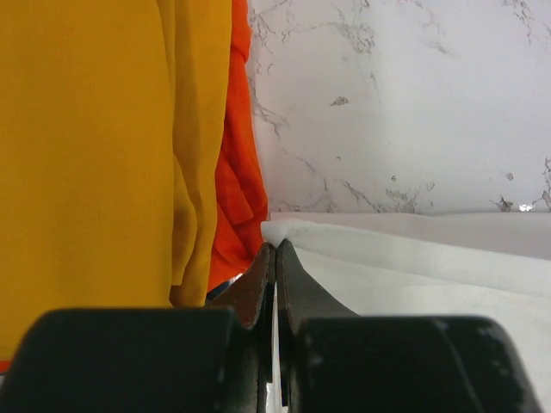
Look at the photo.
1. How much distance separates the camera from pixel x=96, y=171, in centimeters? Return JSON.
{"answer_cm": 13.1}
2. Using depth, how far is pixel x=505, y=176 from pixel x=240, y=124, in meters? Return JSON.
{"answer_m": 0.180}
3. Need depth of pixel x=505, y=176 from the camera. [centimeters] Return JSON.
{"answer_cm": 22.6}
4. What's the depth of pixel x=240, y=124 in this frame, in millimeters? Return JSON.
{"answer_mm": 193}
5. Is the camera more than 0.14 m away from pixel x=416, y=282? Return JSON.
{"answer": true}
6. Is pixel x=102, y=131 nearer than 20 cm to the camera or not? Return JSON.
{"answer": true}
